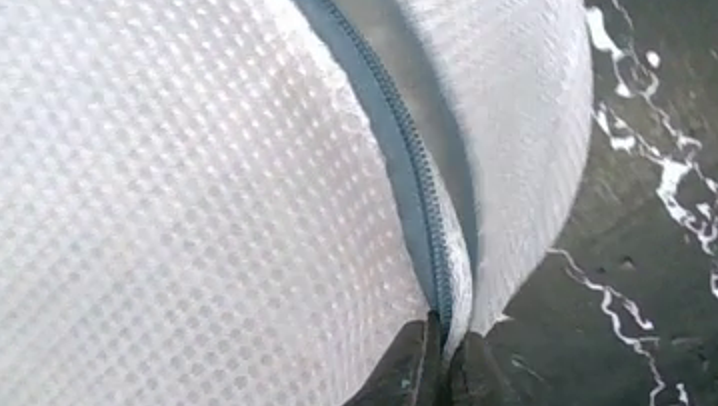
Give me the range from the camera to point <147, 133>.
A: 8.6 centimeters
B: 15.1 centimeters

B

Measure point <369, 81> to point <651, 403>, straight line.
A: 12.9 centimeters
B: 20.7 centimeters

B

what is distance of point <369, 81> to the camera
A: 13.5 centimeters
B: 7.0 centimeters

A

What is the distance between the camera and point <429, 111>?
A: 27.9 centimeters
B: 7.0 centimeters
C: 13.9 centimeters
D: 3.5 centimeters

C

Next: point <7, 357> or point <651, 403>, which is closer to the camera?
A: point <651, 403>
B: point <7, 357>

B

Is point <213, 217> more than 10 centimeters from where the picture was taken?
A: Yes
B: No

A

